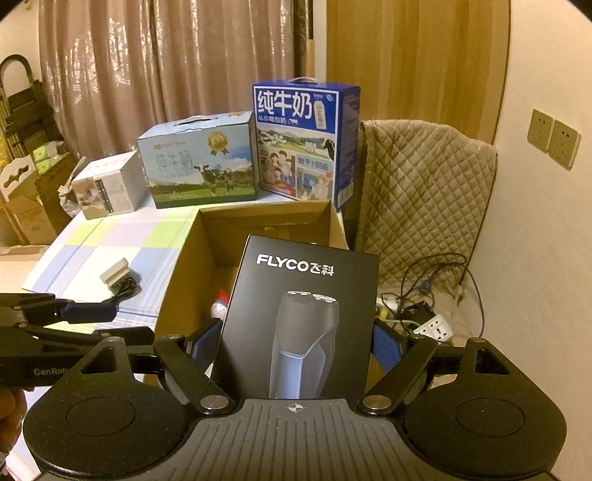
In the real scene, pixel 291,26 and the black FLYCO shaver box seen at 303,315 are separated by fifty-six inches, point to point.
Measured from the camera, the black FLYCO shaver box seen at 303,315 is five inches away.
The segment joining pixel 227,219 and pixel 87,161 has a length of forty-eight inches.
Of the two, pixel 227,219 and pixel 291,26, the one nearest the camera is pixel 227,219.
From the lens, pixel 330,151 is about twenty-one inches away.
